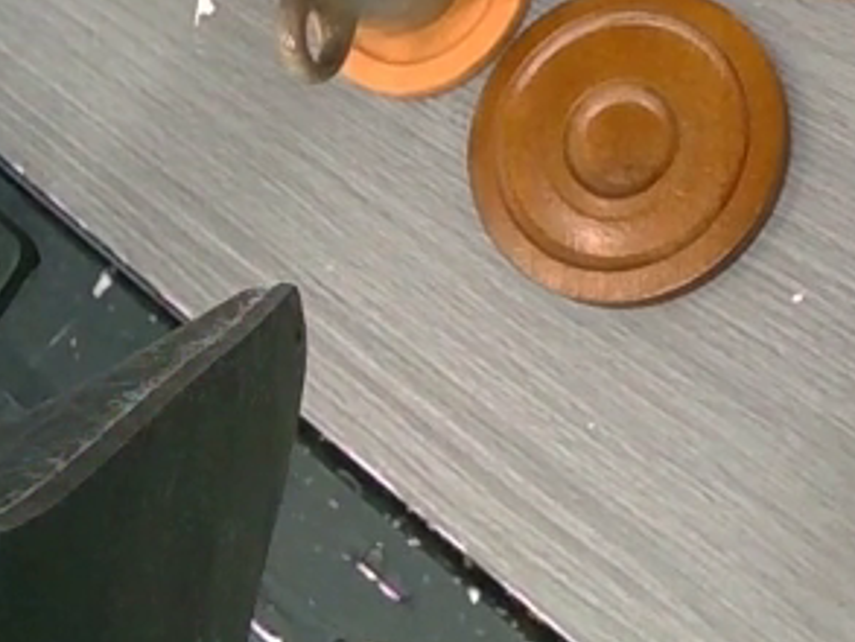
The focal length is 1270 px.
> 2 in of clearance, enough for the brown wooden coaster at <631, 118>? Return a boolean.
false
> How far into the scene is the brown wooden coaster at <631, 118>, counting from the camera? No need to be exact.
approximately 16 in
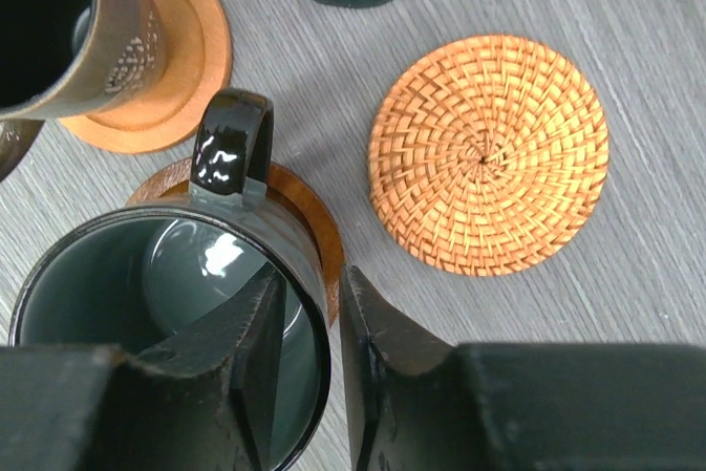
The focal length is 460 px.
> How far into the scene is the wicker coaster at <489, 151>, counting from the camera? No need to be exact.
approximately 8 in
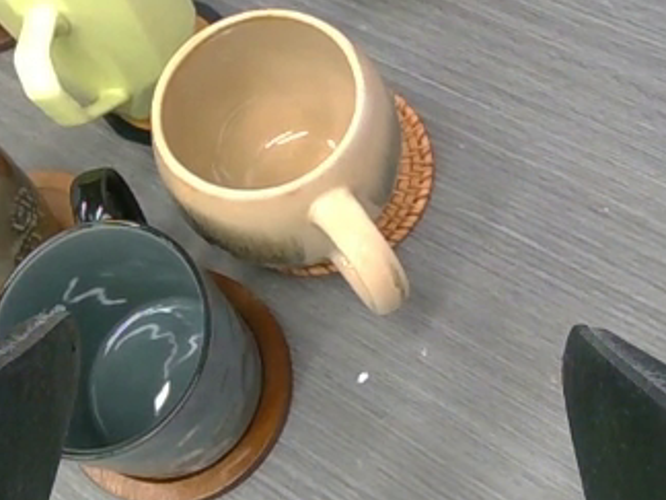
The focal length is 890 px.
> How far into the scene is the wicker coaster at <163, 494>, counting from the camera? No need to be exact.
approximately 15 in
